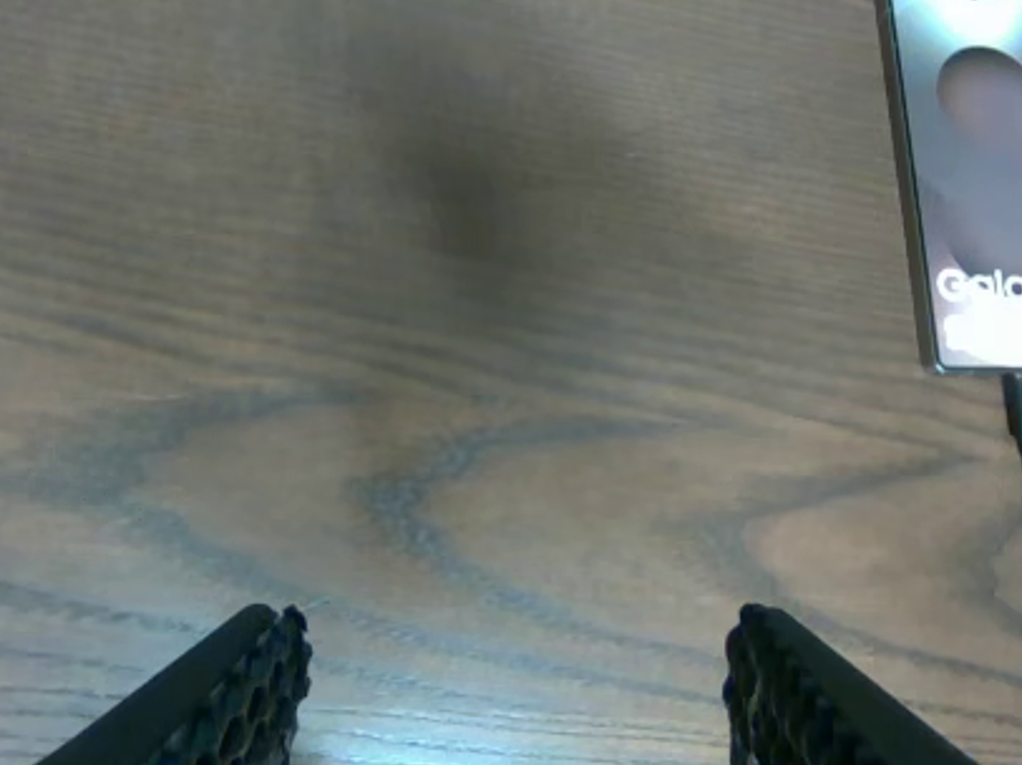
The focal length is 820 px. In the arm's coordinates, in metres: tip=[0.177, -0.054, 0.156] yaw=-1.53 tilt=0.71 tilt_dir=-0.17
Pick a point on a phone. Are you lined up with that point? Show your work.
Phone: at (1005, 255)
Spot straight below the gripper: (418, 595)
Error right in the image ~ 0.213 m
Error up in the image ~ 0.124 m
Image right, in the arm's axes = (cos(yaw), sin(yaw)) = (cos(-1.53), sin(-1.53)) = (0.041, -0.999)
Image up, in the arm's axes = (-sin(yaw), cos(yaw)) = (0.999, 0.041)
Move = error right * image right + error up * image up = 0.213 * (0.041, -0.999) + 0.124 * (0.999, 0.041) = (0.133, -0.208) m
New position = tip + move = (0.177, -0.054) + (0.133, -0.208) = (0.310, -0.262) m
Distance to move = sqrt(0.133**2 + (-0.208)**2) = 0.247 m
Lined up (within 0.02 m)? 0.247 >= 0.02, so no
